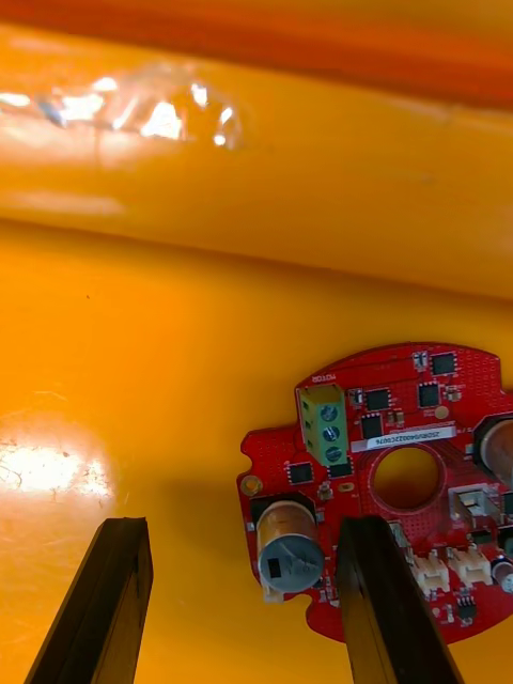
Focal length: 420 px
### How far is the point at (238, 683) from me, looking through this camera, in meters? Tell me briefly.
From where the picture was taken, the point at (238, 683) is about 0.150 m away.

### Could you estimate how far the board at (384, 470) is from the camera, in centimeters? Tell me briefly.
Seen from the camera, the board at (384, 470) lies at a depth of 11.6 cm.

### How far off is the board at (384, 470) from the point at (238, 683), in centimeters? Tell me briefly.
Taking depth into account, the point at (238, 683) and the board at (384, 470) are 10.3 cm apart.

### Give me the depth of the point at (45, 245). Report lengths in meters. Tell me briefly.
From the lens, the point at (45, 245) is about 0.101 m away.

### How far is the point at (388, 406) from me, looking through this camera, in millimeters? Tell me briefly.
The camera is separated from the point at (388, 406) by 110 mm.

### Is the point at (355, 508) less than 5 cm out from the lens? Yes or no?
No.

